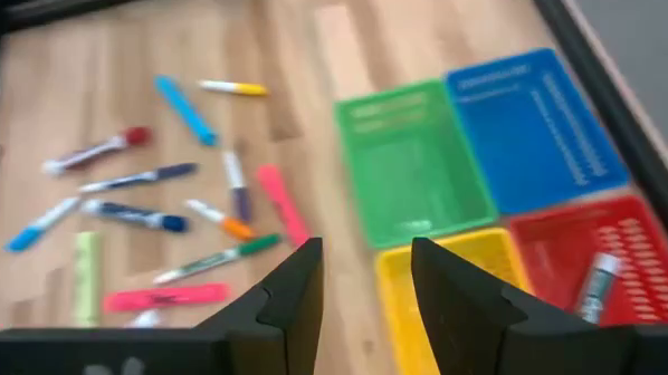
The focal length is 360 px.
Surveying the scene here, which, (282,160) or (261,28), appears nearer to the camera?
(282,160)

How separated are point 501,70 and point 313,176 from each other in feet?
0.737

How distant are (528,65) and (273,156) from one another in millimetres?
289

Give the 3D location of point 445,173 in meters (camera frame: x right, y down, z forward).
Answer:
(0.117, -0.015, 0.385)

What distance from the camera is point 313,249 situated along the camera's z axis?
97 mm

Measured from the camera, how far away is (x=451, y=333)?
0.078m

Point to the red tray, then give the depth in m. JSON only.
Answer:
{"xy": [600, 241], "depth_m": 0.342}

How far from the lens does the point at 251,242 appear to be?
37.5 centimetres

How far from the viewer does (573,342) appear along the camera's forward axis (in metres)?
0.044

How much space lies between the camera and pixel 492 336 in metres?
0.063

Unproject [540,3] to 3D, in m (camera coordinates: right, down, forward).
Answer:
(0.254, -0.227, 0.444)

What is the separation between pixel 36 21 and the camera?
0.526 metres

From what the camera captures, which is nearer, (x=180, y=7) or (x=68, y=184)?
(x=68, y=184)

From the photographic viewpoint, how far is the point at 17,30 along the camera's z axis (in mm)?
532

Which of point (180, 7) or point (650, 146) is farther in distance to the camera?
point (180, 7)

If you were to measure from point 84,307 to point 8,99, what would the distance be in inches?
13.12

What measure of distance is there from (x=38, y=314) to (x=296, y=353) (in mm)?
449

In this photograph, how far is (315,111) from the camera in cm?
43.2
